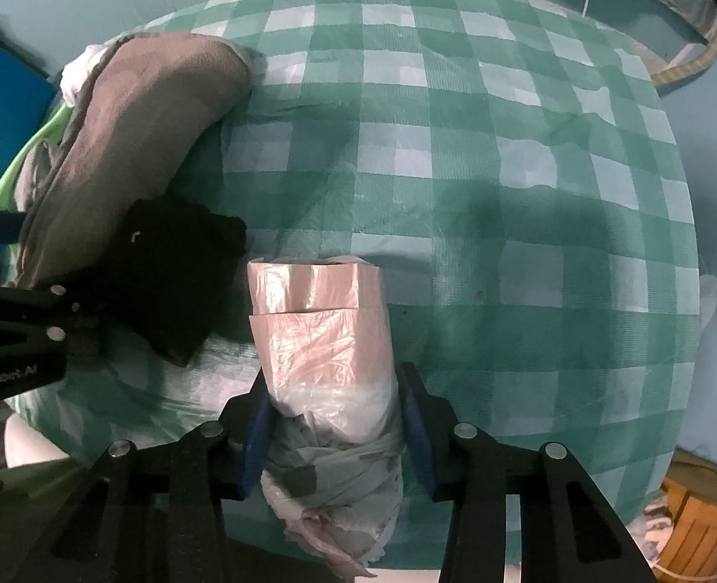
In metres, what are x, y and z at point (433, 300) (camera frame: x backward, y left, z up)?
(-0.112, -0.027, -0.003)

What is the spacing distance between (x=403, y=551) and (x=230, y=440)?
0.10 metres

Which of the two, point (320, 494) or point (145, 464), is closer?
point (145, 464)

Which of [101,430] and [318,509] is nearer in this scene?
[318,509]

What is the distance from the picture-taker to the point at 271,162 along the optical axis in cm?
12.1

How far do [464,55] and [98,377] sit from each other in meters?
0.25

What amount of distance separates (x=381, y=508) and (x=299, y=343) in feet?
0.21

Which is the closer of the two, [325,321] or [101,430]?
[325,321]

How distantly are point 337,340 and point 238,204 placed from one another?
72 millimetres

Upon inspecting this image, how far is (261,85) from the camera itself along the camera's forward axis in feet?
0.42

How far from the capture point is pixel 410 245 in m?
0.12

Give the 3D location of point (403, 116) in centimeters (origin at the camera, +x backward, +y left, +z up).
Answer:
(-12.0, -2.0, 7.5)

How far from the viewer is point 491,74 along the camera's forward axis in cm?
12.1

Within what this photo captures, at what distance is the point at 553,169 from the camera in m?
0.12

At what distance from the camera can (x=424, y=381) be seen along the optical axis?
4.40 inches

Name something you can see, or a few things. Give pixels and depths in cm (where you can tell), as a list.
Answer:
- bag roll (319, 328): 9.2 cm
- black cloth (176, 277)
- fleece (145, 133)
- wooden crate (698, 512)

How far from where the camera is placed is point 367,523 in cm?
8.7

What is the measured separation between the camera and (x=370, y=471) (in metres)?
0.09
